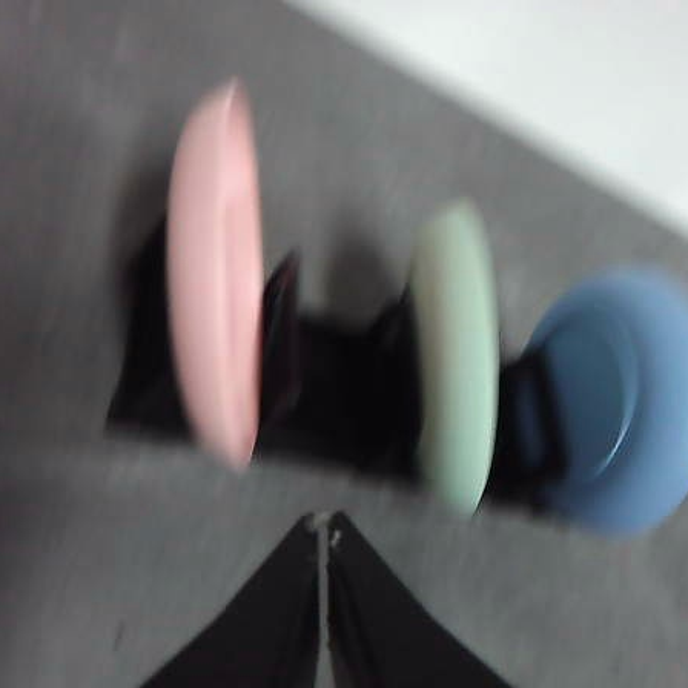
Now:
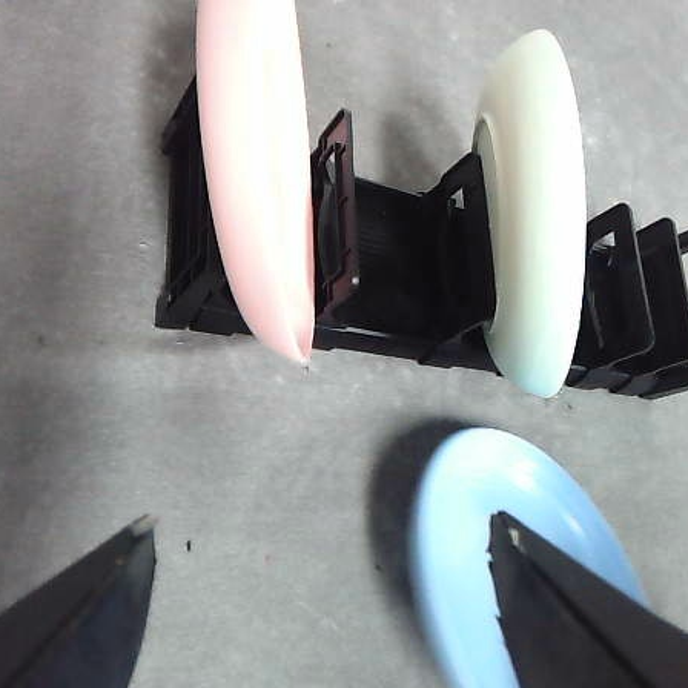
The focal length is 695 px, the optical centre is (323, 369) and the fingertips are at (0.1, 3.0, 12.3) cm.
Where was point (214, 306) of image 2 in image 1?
[163, 412]
